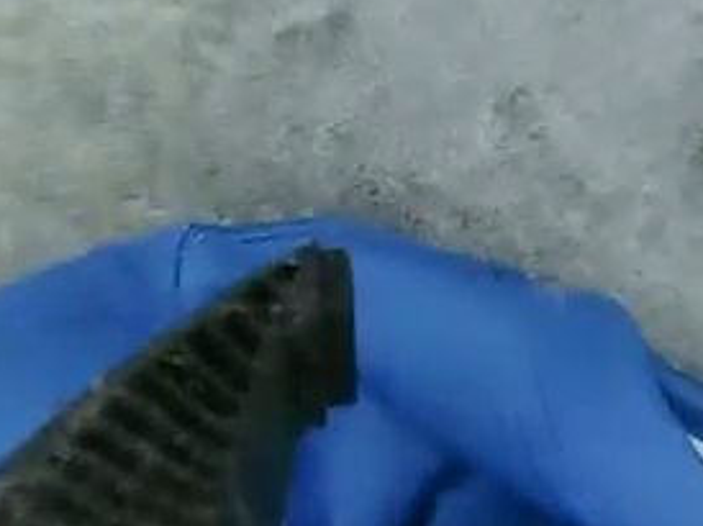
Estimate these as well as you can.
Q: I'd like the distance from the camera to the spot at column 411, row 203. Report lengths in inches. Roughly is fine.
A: I'd say 8 inches.
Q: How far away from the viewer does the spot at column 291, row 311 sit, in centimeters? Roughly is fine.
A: 12 centimeters.
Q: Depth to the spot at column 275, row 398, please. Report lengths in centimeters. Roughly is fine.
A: 12 centimeters from the camera.
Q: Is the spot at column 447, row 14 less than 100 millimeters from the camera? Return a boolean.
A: False
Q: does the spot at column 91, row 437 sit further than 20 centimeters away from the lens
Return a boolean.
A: False
